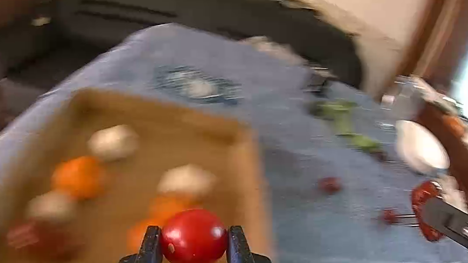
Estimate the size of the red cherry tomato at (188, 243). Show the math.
Actual span: about 2.8 cm
Opposite edges: (170, 262), (216, 216)
Span in the image = sqrt((216 - 170)^2 + (262 - 216)^2) = 65 px
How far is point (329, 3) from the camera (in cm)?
122.7
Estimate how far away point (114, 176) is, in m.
0.246
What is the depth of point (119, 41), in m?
1.260
